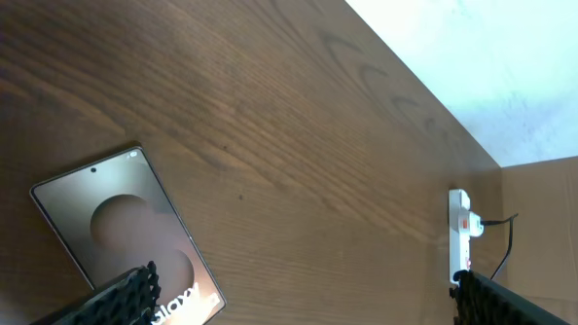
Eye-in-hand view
Looking down the gripper's axis, the fingertips are behind the phone at (104, 204) by 5.0 inches.
The side offset from the fingertips to the phone at (104, 204) works out to 6.1 inches to the left.
